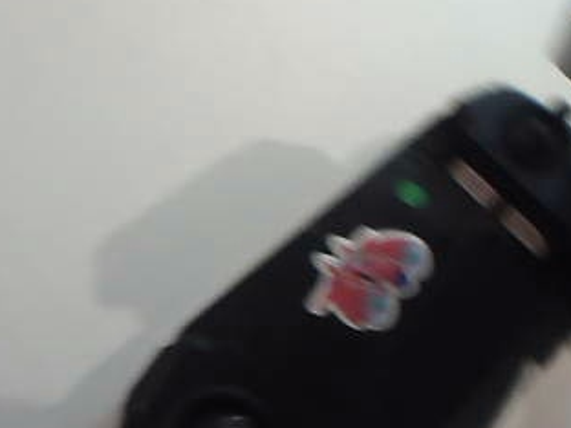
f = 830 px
- which one is more distant pixel <140, 363> or pixel <183, 24>
- It's pixel <183, 24>.
- depth from camera for pixel <269, 229>
(Unit: m) No need to be exact.
- 0.32m.
- For this image, is pixel <346, 238> less than 0.14m away from the camera? (Y/N)
- N
- Estimate the camera's range to pixel <108, 220>. (Unit: m) No need to be exact.
- I'd say 0.30m.
- Depth to pixel <341, 211>, please. (Unit: m) No need to be exact.
- The camera is 0.30m from pixel <341, 211>.
- Roughly how far is pixel <387, 410> from pixel <108, 220> in the actual scene (m)? No need to be exact.
- It comes to 0.12m.
- Estimate how far from the lens pixel <387, 410> is. (Unit: m) No need to be exact.
- That's 0.27m.
